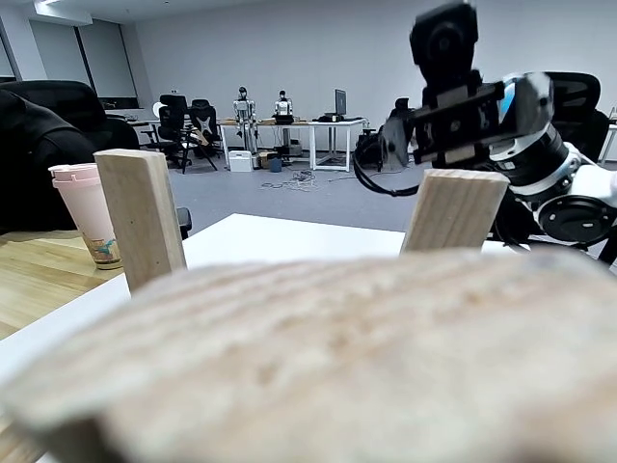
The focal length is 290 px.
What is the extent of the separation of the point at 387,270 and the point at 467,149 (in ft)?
0.63

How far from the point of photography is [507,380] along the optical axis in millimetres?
39

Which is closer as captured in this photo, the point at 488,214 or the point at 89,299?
the point at 488,214

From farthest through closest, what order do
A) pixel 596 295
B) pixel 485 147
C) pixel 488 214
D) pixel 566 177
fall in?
1. pixel 566 177
2. pixel 485 147
3. pixel 488 214
4. pixel 596 295

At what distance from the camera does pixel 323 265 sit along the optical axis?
7.5 centimetres

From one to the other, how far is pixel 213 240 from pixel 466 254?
55.8 cm

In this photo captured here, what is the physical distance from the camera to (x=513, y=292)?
2.38 inches

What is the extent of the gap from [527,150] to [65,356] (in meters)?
0.35

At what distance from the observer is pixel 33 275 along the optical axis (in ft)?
1.54

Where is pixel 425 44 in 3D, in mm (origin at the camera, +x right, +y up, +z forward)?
(72, 138, 194)

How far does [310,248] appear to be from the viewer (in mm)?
558

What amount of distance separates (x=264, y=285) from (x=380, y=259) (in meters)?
0.03

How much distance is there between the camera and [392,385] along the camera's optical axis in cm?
3.9

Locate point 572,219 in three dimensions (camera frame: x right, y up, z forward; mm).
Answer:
(264, 35, 302)

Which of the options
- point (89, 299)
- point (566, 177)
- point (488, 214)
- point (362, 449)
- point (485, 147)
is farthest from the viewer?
point (89, 299)

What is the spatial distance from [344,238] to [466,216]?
1.533ft

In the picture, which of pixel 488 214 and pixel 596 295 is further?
pixel 488 214

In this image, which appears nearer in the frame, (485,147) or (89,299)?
(485,147)

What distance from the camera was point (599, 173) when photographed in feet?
0.96

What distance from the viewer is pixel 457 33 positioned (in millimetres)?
181

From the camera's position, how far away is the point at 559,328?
0.209 feet

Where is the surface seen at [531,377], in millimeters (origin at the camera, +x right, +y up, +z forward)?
(29, -17, 40)
